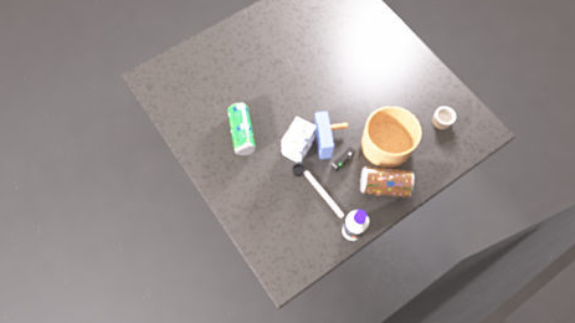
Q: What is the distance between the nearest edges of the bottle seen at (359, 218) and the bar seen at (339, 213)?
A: 1.7 centimetres.
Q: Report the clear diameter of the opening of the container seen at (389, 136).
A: 13.1 centimetres.
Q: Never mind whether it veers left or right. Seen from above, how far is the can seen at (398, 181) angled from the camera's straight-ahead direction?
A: 84 deg.
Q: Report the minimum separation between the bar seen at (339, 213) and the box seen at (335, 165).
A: 5.7 centimetres.
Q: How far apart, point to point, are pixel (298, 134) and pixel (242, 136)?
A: 14.5 centimetres.
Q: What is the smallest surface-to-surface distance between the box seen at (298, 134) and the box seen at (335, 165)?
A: 7.8 centimetres.
